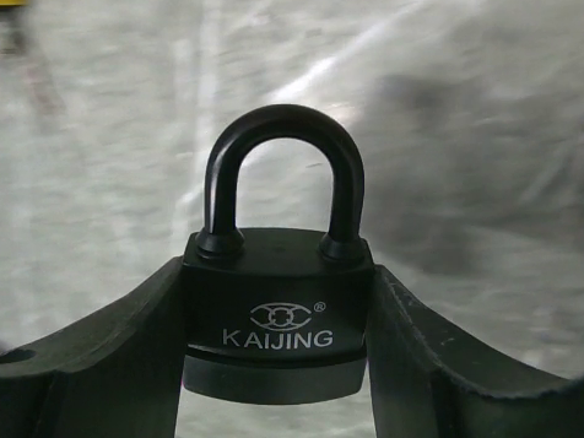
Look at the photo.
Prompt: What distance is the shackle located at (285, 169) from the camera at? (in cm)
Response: ~19.5 centimetres.

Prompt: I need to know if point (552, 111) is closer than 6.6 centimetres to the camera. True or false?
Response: False.

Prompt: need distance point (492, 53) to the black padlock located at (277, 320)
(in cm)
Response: ~9.7 centimetres.

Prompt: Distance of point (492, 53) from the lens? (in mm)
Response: ~136 millimetres.

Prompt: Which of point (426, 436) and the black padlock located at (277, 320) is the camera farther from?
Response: The black padlock located at (277, 320).

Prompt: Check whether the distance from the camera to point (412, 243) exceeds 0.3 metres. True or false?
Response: False.

